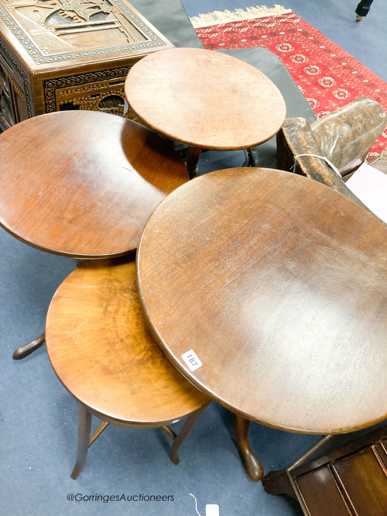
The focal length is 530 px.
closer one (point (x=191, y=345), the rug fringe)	point (x=191, y=345)
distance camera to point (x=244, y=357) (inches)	33.9
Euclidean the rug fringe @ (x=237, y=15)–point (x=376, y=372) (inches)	85.5
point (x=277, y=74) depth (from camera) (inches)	71.5
